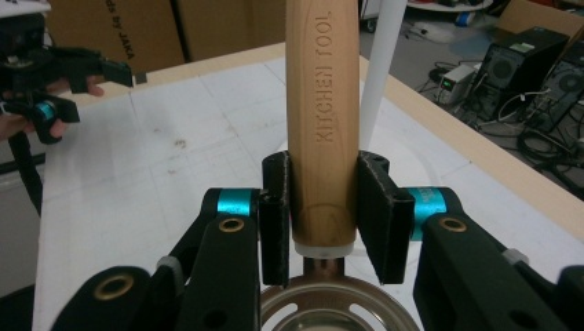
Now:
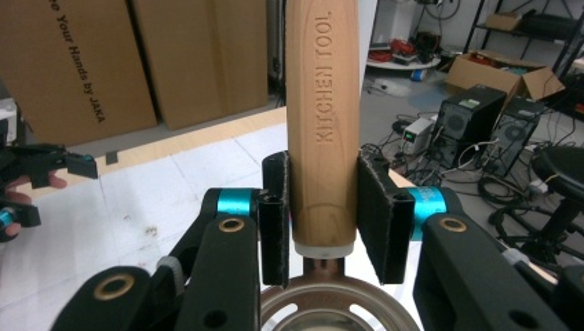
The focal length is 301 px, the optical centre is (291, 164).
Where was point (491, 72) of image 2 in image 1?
[553, 14]
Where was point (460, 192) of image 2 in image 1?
[498, 145]
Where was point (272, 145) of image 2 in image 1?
hidden
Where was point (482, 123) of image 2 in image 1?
[534, 71]
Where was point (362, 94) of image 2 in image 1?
[399, 39]
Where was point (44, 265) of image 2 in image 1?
[82, 166]
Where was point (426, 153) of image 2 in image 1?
[463, 103]
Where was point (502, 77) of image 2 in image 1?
[566, 20]
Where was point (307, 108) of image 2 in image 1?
moved
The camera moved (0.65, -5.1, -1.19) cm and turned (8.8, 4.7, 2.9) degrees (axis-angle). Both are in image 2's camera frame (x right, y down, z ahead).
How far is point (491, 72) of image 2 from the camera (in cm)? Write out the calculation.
Match in image 1: (553, 14)
Lens distortion: small
With the camera's turn undone = (553, 14) rotated by (-8.8, -4.7, -2.9) degrees = (493, 64)
Disparity in y = 64 - 72 = -8 px, too small to triangulate
Estimated depth ≈ 218.0 cm
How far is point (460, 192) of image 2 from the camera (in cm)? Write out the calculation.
Match in image 1: (498, 145)
Lens distortion: small
With the camera's turn undone = (498, 145) rotated by (-8.8, -4.7, -2.9) degrees = (463, 182)
Disparity in y = 182 - 192 = -10 px
Pixels from centre = 182 - 164 = 18 px
Depth = (focal length × move down - pixels from centre × move ahead) / disparity = (301 × (-5.1) - 18 × (-1.19)) / (-10) = (-1535.1 - (-21.42)) / (-10) = -1513.68 / (-10) = 151.4 cm
